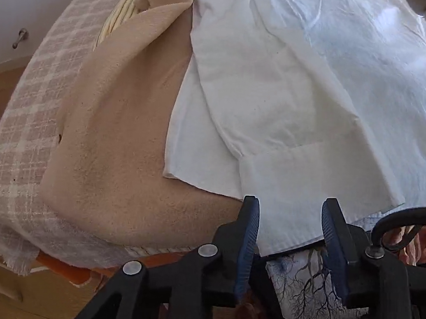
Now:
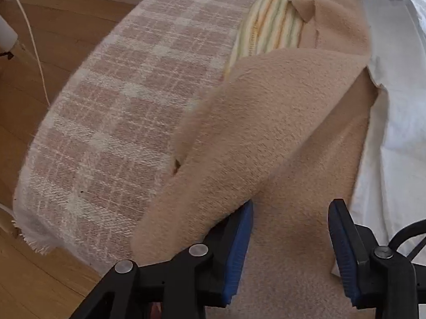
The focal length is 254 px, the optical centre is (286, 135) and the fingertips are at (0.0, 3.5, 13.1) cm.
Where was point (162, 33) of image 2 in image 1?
[49, 66]
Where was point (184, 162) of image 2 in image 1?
[63, 133]
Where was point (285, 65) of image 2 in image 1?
[109, 40]
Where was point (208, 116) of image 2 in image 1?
[69, 98]
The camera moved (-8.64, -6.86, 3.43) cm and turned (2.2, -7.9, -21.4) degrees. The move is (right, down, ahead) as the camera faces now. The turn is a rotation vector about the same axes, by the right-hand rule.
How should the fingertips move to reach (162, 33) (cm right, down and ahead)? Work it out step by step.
Same point in image 1: (49, 66)
Lens distortion: too large to triangulate
Depth by eye ≈ 17.4 cm
Right of the camera ≈ -9.9 cm
Down from the camera ≈ -8.3 cm
From the fingertips = (right, down, depth) - fingertips = (-9.9, -8.3, 17.4) - (0.0, 3.5, 13.1) = (-9.9, -11.8, 4.3) cm
Between the fingers? no
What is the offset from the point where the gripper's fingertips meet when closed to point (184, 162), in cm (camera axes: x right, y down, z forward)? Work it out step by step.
Same point in image 1: (63, 133)
Lens distortion: too large to triangulate
Depth by eye ≈ 11.7 cm
Right of the camera ≈ -5.0 cm
Down from the camera ≈ 1.3 cm
From the fingertips = (right, down, depth) - fingertips = (-5.0, 1.3, 11.7) - (0.0, 3.5, 13.1) = (-5.0, -2.2, -1.4) cm
Between the fingers? no
